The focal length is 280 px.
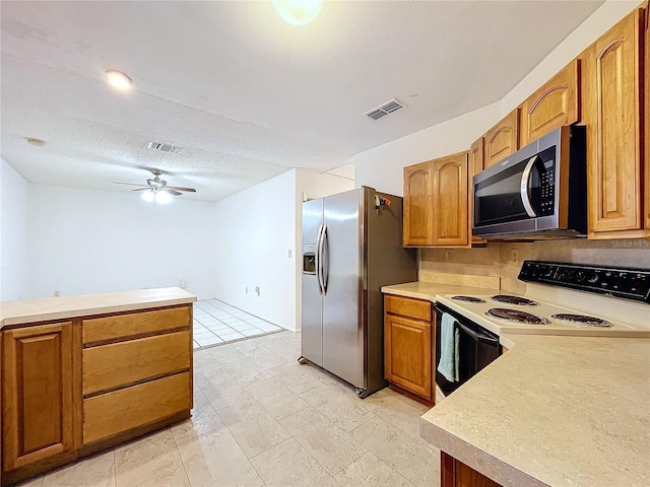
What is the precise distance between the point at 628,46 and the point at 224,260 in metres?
6.39

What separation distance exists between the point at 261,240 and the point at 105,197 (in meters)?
3.32

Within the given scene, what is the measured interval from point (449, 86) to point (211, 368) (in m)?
3.34

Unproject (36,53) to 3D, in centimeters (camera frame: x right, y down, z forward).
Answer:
(-170, -112, 164)

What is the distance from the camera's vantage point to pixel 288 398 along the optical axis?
233 cm

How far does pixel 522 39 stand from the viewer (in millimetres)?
1584

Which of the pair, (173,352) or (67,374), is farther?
(173,352)

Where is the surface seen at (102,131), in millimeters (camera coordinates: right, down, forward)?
(-2210, -1113, 2762)

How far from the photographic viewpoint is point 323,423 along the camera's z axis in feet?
6.54

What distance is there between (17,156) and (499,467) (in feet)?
17.5

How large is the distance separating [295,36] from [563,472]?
195 centimetres

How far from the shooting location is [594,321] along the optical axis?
133 centimetres

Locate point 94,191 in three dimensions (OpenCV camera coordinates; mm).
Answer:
(-4419, -1005, 5352)

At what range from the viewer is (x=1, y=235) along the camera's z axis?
3.40 m

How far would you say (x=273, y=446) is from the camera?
176 cm

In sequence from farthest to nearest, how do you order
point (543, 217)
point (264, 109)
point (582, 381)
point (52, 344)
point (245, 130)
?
1. point (245, 130)
2. point (264, 109)
3. point (52, 344)
4. point (543, 217)
5. point (582, 381)

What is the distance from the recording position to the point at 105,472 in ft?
5.13

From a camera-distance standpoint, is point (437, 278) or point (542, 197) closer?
point (542, 197)

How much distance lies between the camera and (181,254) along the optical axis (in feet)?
20.6

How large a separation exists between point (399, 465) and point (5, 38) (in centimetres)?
324

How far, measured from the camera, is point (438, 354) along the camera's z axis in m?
2.03

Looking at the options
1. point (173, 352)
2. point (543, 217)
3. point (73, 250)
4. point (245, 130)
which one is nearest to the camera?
point (543, 217)

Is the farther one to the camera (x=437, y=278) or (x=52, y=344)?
(x=437, y=278)
